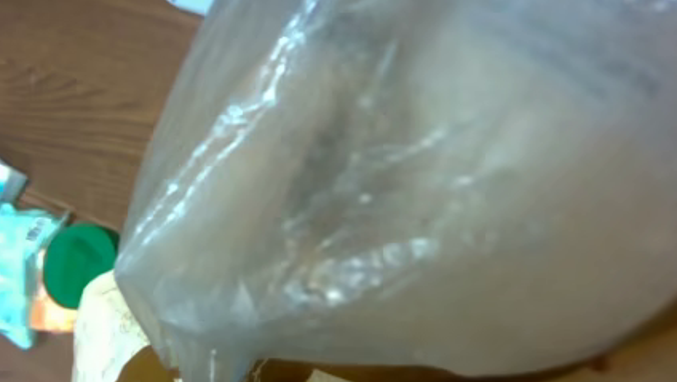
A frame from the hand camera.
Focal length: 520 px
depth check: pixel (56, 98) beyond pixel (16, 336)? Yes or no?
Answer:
yes
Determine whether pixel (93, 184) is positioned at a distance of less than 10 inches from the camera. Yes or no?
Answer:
no
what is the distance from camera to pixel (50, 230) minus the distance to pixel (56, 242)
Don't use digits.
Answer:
three inches
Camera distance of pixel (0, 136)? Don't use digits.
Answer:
twenty inches
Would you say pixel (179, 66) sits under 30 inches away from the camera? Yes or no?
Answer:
yes
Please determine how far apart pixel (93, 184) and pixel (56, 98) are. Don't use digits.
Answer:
four inches
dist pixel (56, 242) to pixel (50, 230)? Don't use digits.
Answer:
three inches
